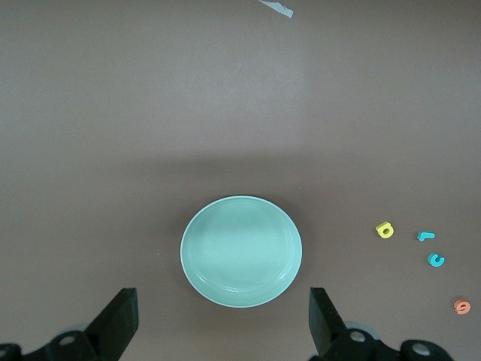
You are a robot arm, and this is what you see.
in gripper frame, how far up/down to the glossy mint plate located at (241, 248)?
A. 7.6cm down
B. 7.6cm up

A

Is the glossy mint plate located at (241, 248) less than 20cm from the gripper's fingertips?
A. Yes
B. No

B

